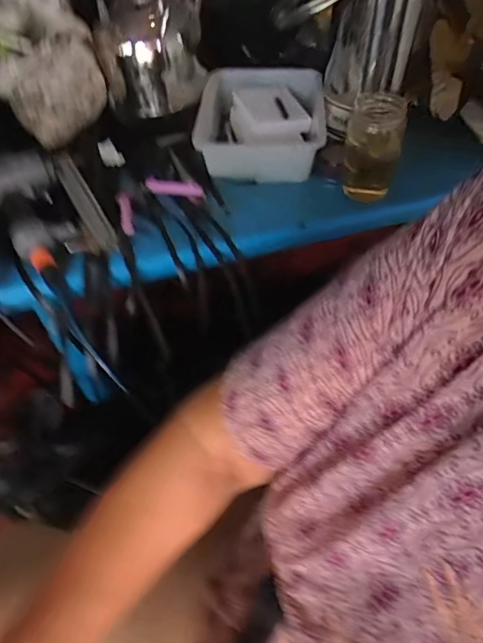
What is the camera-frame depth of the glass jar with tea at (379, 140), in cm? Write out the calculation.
Edge pixels: (382, 91), (361, 201)
Actual size across the view ≈ 16.4 cm
Size in pixels = √((382 - 361)² + (201 - 91)²) = 112 px
Focal length ≈ 460 px
Distance from the camera = focal length × actual size / size in pixels = 460 × 16.4 / 112 = 67.4 cm
